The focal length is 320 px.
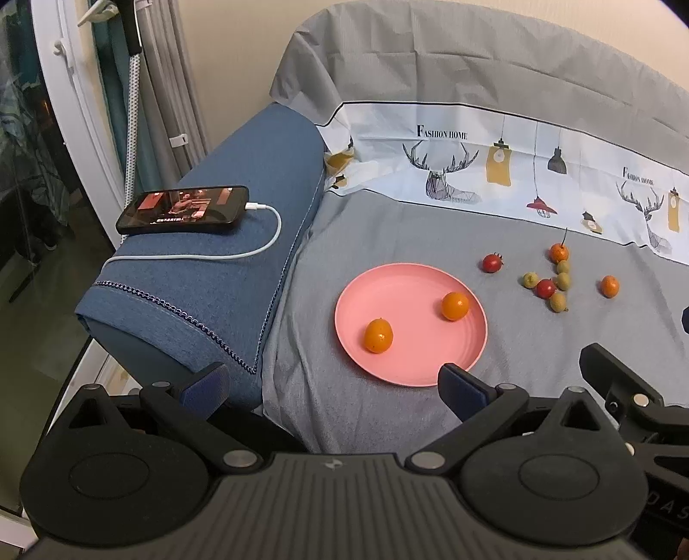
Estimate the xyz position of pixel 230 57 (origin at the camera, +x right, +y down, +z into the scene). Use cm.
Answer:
(-32.5, -71.0, 75.8)

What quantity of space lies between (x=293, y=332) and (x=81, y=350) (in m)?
0.90

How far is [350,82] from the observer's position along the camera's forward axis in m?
0.61

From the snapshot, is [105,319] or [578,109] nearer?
[105,319]

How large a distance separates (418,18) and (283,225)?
581mm

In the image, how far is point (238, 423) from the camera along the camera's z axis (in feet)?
1.02

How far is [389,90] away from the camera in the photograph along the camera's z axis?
0.61 metres

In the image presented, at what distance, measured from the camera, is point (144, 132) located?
65.3 cm

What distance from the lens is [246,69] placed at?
2.575 ft

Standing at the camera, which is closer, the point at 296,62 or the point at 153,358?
the point at 153,358

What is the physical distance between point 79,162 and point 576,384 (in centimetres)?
129.8

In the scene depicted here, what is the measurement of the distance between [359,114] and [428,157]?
0.19m

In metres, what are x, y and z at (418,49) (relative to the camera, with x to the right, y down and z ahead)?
(0.182, -0.527, 0.548)

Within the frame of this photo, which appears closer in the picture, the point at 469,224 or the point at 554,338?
the point at 554,338

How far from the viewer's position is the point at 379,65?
585mm

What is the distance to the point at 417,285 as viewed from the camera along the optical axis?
452 mm

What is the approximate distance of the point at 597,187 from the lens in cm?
58.7
